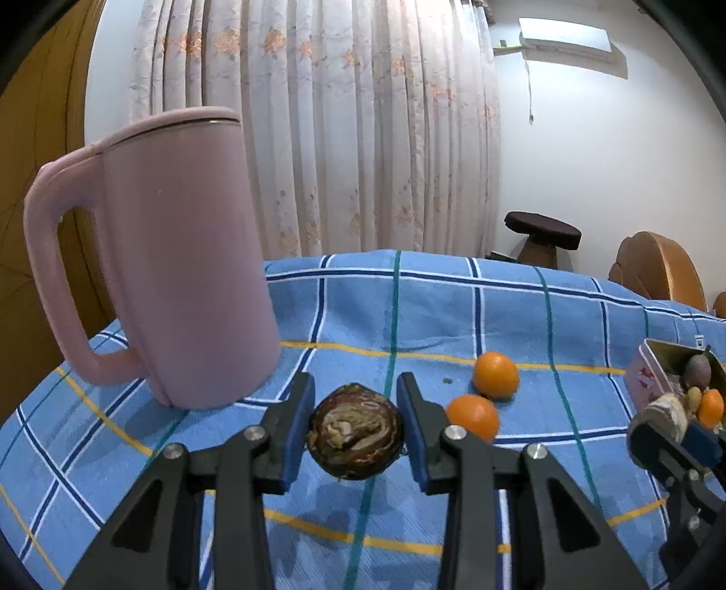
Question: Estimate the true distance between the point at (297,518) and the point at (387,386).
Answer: about 12.1 centimetres

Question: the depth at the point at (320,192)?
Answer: about 100.4 centimetres

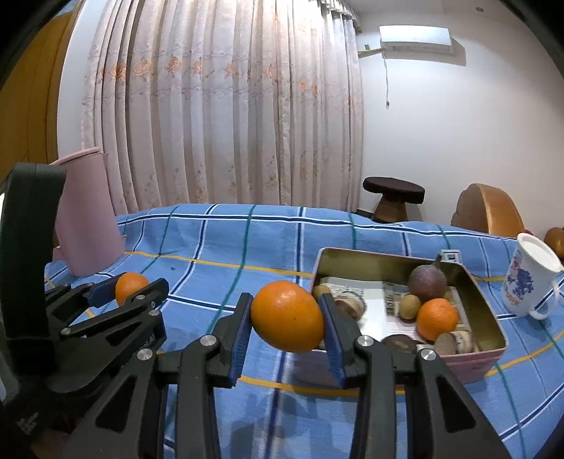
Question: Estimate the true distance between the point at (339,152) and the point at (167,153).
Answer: about 154.5 centimetres

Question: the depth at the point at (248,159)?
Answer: about 124.4 centimetres

